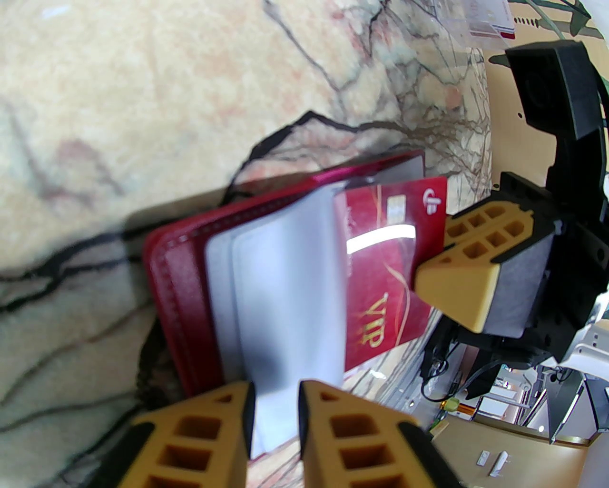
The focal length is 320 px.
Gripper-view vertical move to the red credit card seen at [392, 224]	up
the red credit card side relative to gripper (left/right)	right
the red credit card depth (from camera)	12 centimetres
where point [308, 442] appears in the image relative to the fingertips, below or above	below
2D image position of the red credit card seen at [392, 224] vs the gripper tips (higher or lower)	higher
